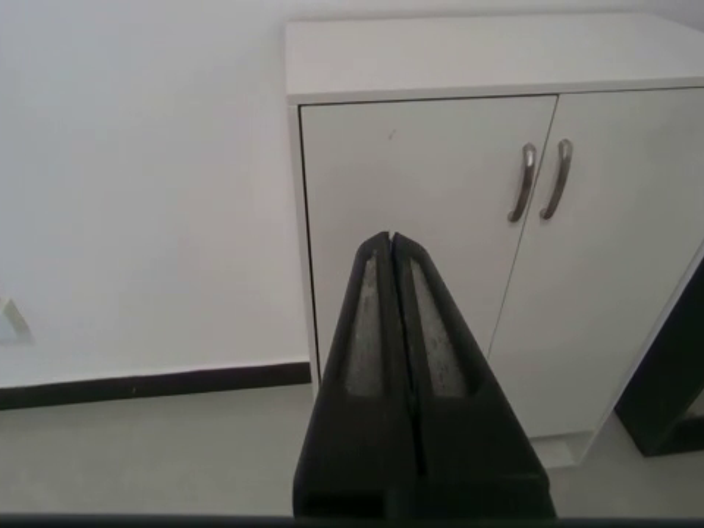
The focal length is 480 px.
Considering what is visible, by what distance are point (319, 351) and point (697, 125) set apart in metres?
0.456

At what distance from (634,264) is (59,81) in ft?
2.447

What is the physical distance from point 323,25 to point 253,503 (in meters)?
0.777

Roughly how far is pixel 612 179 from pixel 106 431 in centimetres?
97.1

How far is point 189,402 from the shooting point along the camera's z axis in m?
0.980

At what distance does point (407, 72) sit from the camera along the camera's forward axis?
42.7 centimetres

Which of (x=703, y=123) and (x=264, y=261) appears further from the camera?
(x=264, y=261)

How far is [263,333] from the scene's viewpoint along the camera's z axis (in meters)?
0.931

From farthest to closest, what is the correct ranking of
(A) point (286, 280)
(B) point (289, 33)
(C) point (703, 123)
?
(A) point (286, 280)
(B) point (289, 33)
(C) point (703, 123)

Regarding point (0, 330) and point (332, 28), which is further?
point (0, 330)

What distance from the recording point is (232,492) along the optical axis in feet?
2.830

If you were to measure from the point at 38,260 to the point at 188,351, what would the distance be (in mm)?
308

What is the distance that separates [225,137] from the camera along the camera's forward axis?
673mm

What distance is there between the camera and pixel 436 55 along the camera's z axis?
0.473 m

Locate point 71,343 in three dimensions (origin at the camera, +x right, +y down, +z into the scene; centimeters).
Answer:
(-52.4, 14.9, 88.4)

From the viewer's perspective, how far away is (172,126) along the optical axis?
657 millimetres

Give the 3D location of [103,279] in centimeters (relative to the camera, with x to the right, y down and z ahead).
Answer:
(-41.9, 2.6, 80.2)

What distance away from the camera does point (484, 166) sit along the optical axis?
1.493 feet

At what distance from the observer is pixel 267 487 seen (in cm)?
86.9

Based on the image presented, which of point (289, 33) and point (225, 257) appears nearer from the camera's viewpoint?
point (289, 33)

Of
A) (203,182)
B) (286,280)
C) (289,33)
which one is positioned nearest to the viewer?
(289,33)

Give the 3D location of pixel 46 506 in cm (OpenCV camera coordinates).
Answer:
(-53.1, 42.2, 81.4)

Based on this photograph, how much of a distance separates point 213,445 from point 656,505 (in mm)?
834
